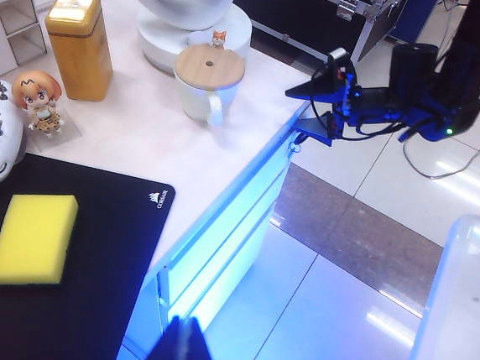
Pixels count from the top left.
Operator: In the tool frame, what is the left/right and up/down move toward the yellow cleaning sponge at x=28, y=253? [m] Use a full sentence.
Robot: The gripper should go 0.195 m to the left and 0.190 m down.
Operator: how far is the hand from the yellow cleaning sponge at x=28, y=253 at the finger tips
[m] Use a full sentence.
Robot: The distance separating the yellow cleaning sponge at x=28, y=253 from the fingertips is 0.364 m.
